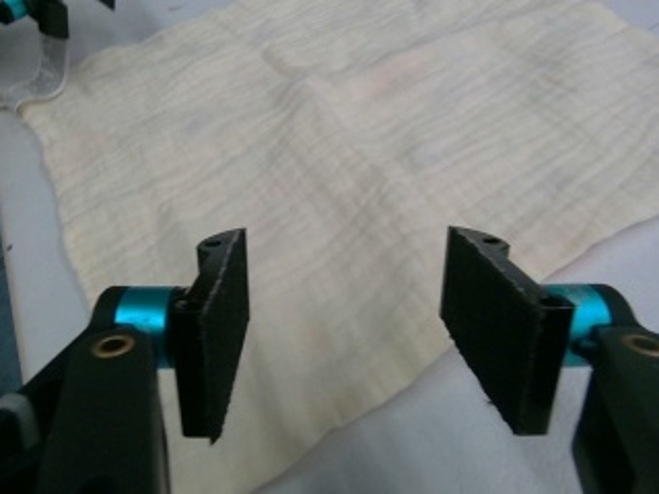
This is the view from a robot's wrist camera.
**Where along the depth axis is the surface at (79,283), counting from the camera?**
6.9 inches.

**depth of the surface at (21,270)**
7.2 inches.

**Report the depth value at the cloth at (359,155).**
7.7 inches.

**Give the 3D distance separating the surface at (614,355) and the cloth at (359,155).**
5.7 inches.

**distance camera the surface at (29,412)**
2.4 inches.

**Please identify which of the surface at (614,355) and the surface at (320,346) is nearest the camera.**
The surface at (614,355).

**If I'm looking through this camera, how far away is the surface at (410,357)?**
5.5 inches.

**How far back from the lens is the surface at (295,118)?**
8.7 inches.

